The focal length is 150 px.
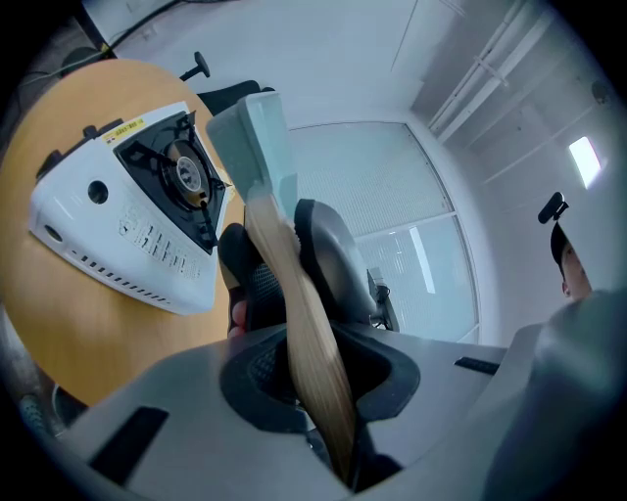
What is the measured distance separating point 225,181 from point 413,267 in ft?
3.88

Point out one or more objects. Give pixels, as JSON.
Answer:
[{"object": "light wooden handle", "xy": [293, 322]}]

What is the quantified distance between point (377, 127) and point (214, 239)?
163.2 cm

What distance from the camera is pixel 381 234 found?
0.95 m

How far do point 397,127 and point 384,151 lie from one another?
18.05 inches

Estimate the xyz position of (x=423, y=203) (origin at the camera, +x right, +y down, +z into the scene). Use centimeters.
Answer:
(87.6, -37.4, 100.7)

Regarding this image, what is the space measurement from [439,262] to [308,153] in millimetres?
1323

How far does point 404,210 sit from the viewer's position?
98.6 cm

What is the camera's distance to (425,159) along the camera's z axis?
42.75 inches

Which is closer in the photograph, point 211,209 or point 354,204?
point 211,209

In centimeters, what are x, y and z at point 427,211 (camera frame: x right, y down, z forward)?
(90.1, -30.0, 99.8)

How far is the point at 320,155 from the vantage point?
1023 mm

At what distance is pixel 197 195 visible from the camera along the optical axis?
212 millimetres

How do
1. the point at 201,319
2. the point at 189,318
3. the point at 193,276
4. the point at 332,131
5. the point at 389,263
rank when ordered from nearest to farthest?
the point at 193,276 < the point at 189,318 < the point at 201,319 < the point at 389,263 < the point at 332,131

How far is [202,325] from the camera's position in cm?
24.0

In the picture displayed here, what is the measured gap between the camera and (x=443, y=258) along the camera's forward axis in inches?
37.42

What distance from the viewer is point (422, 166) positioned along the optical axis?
1066 millimetres

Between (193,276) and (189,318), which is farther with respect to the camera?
(189,318)
